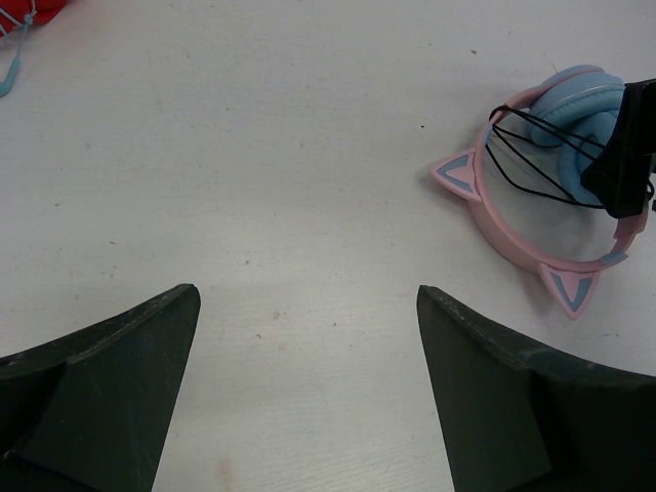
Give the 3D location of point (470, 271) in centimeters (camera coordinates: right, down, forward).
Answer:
(13.1, 1.8, 35.0)

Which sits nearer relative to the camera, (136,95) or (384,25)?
(136,95)

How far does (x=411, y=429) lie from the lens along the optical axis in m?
0.29

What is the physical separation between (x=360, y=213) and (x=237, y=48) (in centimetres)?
19.3

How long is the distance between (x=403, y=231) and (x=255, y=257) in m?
0.13

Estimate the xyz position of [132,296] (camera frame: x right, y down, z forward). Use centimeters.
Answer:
(-12.8, 3.2, 27.4)

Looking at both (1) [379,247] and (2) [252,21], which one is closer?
(1) [379,247]

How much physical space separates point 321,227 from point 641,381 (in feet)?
0.93

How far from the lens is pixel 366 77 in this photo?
1.304 feet

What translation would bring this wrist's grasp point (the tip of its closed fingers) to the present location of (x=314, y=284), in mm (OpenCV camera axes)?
(1, 10, 160)

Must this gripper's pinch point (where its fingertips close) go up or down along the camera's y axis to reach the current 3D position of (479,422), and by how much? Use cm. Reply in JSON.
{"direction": "down", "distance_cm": 2.3}

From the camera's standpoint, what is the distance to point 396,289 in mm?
325

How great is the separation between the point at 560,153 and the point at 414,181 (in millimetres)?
168

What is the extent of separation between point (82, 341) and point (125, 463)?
0.109 feet

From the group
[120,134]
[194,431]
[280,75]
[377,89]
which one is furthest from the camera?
[377,89]

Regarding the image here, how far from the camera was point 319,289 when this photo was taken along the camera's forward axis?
30.9 centimetres

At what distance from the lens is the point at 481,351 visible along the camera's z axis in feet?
0.29

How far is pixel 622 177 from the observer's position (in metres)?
0.30

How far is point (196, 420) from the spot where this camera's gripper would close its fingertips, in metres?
0.16

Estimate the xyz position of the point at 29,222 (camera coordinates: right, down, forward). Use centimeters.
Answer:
(-19.9, -1.8, 27.3)

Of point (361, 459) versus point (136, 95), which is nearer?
point (361, 459)

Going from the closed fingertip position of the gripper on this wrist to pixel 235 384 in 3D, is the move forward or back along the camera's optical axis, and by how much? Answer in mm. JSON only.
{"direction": "forward", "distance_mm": 121}

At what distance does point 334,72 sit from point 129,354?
0.36 metres

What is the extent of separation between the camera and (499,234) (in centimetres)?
35.0

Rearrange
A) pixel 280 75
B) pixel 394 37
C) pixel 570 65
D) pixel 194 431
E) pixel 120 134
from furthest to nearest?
pixel 570 65 > pixel 394 37 > pixel 280 75 > pixel 120 134 > pixel 194 431

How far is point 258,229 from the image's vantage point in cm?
31.4

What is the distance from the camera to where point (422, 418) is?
294 mm
